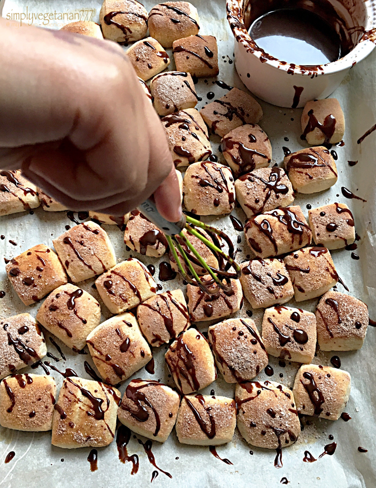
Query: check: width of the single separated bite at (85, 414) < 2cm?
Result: No.
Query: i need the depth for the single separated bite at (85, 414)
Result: Approximately 32.8cm.
